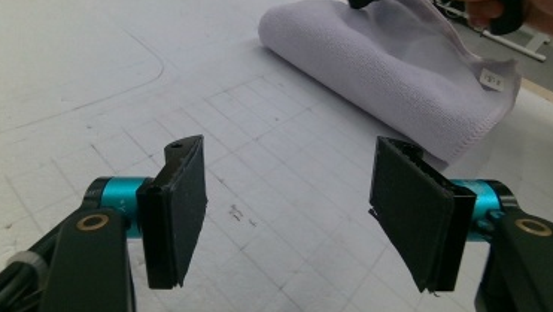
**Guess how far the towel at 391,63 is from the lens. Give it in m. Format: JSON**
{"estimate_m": 0.227}

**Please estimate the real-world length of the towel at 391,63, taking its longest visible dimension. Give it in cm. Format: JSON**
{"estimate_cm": 16.6}

